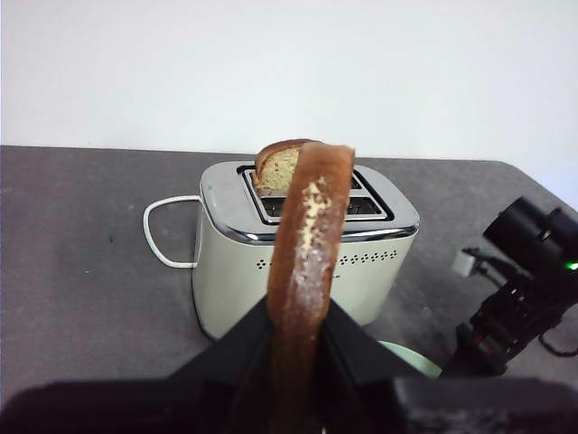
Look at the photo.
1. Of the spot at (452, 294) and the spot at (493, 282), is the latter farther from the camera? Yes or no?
no
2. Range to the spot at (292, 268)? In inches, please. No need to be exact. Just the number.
4
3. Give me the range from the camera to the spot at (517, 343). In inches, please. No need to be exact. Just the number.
16
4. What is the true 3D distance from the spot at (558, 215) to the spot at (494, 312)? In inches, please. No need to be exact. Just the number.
5
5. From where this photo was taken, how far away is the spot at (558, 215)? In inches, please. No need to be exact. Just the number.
15
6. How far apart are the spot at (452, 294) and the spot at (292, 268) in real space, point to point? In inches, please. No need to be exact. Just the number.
25
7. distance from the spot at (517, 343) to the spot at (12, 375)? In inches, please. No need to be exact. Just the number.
20
